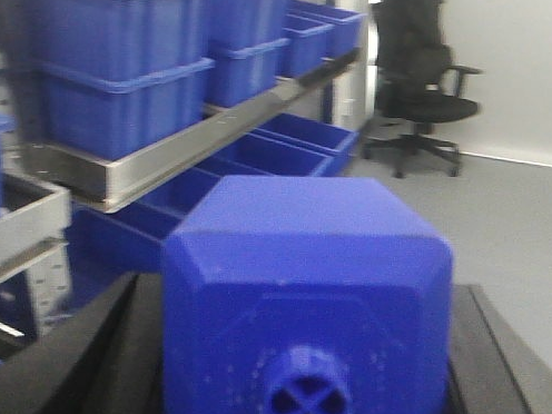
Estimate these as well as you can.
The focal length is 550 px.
Between the solid-blue plastic box-shaped block near 308,267 and the spot at 120,66, which is further from where the shot was taken?
spot at 120,66

Please tell me the depth of the spot at 51,148 as seen from the camera. Give it in centimetres. Number only.
100.5

Find the depth of the spot at 471,238. Give it in centimetres. Number only.
282.9

Can you tell me which is farther away, the spot at 206,308 or the spot at 496,33?
spot at 496,33

what depth is the spot at 13,374 at
Give it in centimetres. Number only.
7.8

Length of the straight line joining the spot at 13,374 and the solid-blue plastic box-shaped block near 308,267, in centimetres? Number only.
4.4

Report the point-to-point distance between the spot at 120,66 and the spot at 496,33. Give it in centimetres. Number only.
328.7

Find out if the spot at 278,23 is farther than 240 cm from the camera
No.

